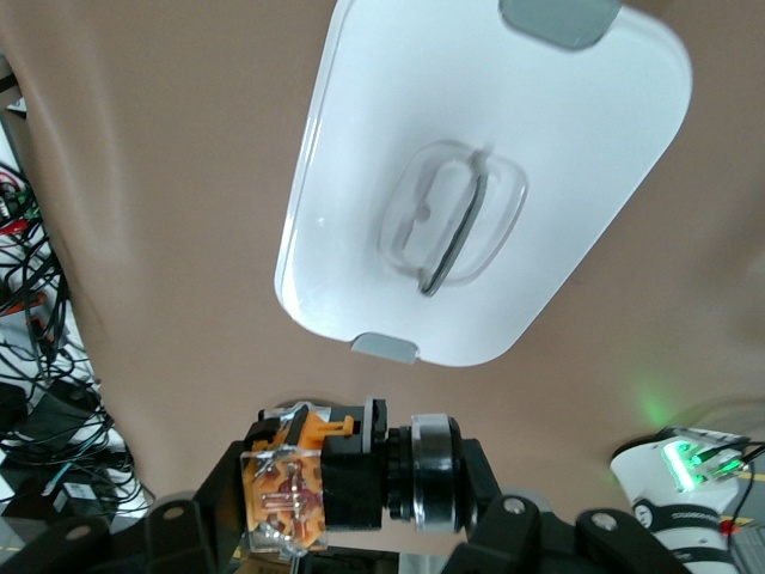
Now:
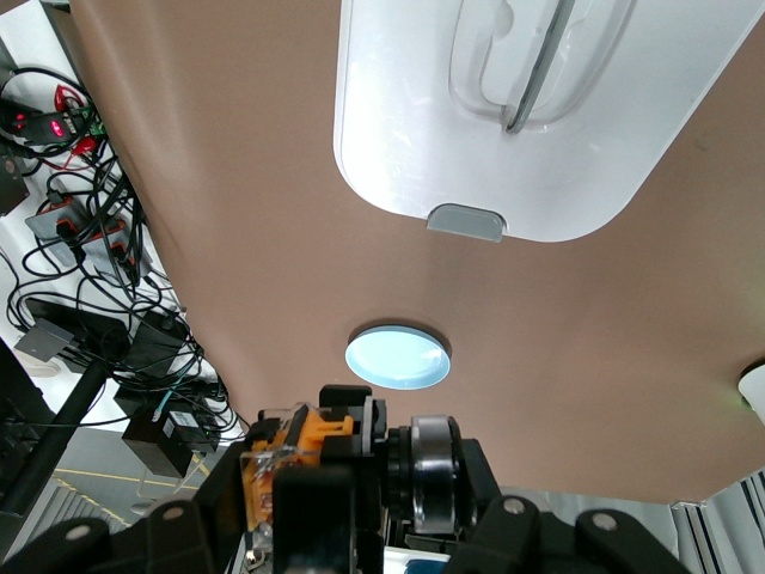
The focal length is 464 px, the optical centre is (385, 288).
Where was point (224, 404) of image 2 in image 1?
[128, 475]
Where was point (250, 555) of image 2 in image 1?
out of view
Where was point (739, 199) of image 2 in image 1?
[605, 321]
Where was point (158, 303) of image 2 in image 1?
[69, 373]
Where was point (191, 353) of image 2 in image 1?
[99, 423]
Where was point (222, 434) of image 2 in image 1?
[121, 506]
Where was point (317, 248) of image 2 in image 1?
[245, 335]
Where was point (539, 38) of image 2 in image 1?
[449, 228]
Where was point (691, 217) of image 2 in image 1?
[570, 332]
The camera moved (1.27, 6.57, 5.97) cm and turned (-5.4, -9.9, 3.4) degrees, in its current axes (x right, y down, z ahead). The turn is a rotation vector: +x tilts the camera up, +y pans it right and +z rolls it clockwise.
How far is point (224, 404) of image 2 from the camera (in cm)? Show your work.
Same point in image 1: (128, 475)
Lens distortion: small
Corrected for the turn = (128, 475) rotated by (5.4, 9.9, -3.4) degrees = (240, 426)
Disparity in y = 426 - 404 = 22 px
Pixels from centre = 426 - 288 = 138 px
Depth = (focal length * move down - pixels from centre * move ahead) / disparity = (464 * 6.57 - 138 * 5.97) / 22 = (3048.48 - 823.86) / 22 = 2224.62 / 22 = 101.1 cm
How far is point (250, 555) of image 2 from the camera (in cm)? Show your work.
Same point in image 1: out of view, so can't triangulate
Estimated depth: about 15.1 cm
